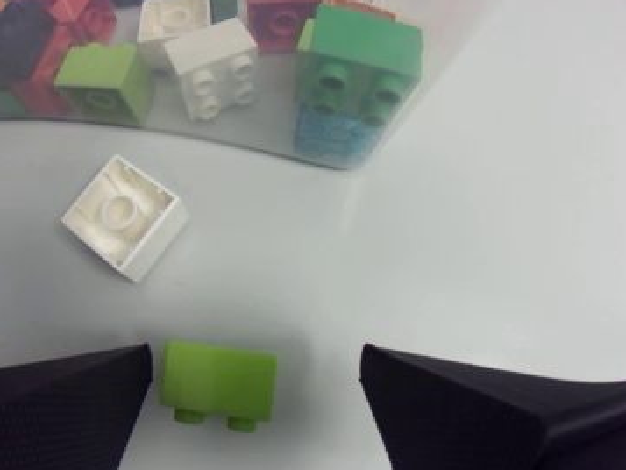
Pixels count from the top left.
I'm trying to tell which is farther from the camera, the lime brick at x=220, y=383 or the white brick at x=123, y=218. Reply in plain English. From the camera's viewpoint, the farther of the lime brick at x=220, y=383 and the white brick at x=123, y=218 is the white brick.
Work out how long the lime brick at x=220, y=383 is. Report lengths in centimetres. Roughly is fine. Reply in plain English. The real-world length of the lime brick at x=220, y=383 comes to approximately 3 centimetres.
